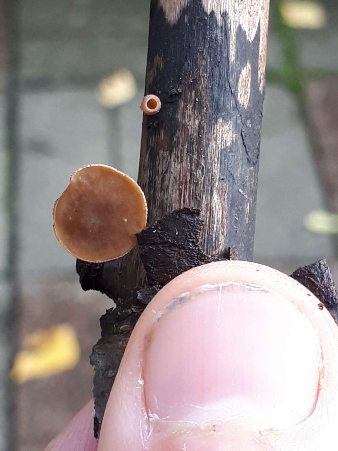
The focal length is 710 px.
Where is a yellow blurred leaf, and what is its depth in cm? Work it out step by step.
Location: (47, 354)
Edge pixels: (11, 376), (76, 336)
Span in pixels = sqrt((76 - 11)**2 + (376 - 336)**2) = 76 px
Real span ~ 3.8 cm
Depth = focal length * real span / span in pixels = 710 * 3.8 / 76 = 35.5 cm
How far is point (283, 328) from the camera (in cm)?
17.3
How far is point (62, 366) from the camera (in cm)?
35.0
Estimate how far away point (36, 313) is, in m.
0.368
